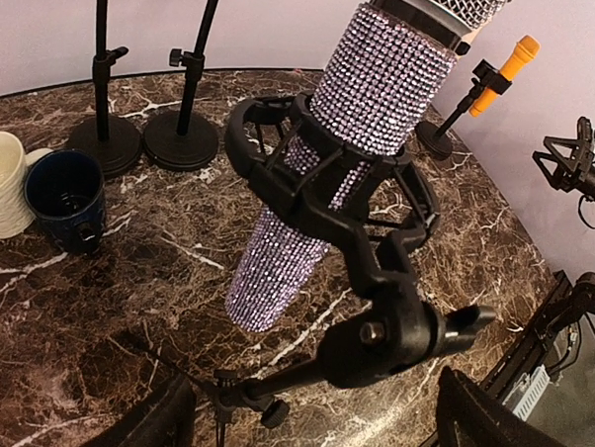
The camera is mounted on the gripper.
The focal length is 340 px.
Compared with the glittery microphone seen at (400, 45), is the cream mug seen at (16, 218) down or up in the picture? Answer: Down
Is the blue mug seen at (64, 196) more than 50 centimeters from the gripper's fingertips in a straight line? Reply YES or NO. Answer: NO
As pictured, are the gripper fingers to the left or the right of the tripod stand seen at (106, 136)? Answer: Right
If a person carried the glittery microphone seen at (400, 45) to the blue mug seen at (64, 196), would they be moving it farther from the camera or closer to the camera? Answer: Farther
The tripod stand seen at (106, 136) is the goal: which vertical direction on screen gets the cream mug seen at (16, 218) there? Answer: Up
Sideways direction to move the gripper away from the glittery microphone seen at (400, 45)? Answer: Left
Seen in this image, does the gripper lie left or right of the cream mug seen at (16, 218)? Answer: Right
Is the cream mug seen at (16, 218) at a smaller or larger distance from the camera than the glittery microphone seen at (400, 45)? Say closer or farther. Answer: Farther
